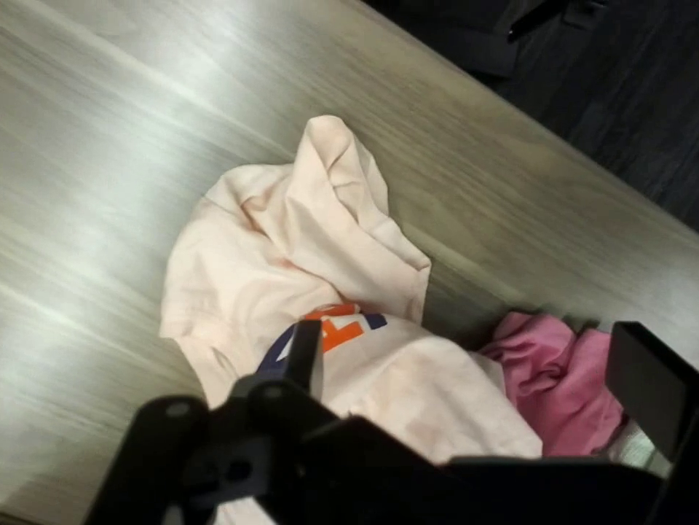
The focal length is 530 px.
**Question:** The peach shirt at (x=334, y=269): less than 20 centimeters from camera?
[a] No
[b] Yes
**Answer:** a

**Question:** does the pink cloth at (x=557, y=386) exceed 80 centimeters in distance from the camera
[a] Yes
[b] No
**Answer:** b

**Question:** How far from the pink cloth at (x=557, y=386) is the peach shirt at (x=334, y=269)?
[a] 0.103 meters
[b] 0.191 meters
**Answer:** b

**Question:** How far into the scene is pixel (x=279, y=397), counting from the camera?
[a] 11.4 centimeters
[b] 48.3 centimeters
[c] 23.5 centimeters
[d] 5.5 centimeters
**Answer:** a

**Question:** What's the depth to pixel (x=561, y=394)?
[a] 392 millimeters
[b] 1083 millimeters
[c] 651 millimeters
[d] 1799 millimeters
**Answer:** a

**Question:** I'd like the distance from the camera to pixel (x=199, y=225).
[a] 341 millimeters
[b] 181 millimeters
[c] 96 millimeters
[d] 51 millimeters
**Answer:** a

